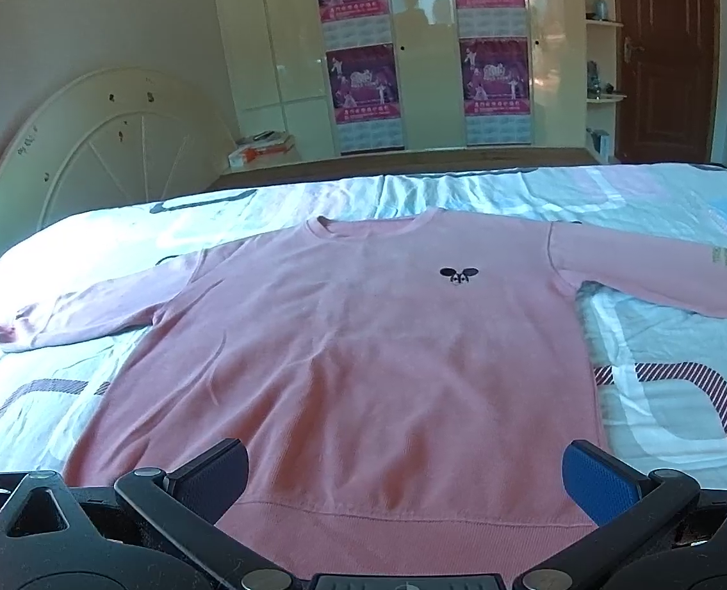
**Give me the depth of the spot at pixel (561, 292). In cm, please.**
48.5

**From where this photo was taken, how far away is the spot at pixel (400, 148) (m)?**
2.750

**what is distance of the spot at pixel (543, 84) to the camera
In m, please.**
2.438

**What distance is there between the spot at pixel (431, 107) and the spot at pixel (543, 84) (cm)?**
67.1

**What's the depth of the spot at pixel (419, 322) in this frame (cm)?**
48.4

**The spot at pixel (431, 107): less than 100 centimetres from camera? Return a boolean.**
false

